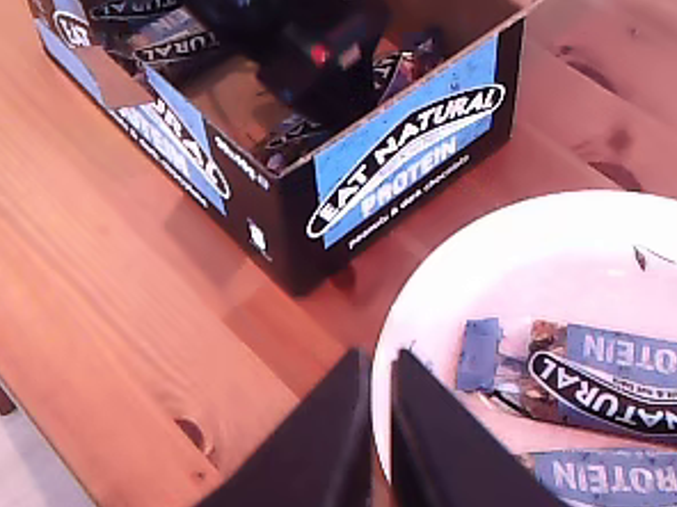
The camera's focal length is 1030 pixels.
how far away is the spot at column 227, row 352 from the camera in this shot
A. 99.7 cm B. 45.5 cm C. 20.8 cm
B
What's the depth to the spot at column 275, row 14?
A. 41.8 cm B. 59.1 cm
A
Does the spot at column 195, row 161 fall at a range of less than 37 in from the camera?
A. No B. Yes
B
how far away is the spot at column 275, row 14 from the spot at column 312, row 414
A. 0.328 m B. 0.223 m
A
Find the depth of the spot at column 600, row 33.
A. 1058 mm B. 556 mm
B
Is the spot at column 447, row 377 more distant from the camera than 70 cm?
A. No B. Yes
A
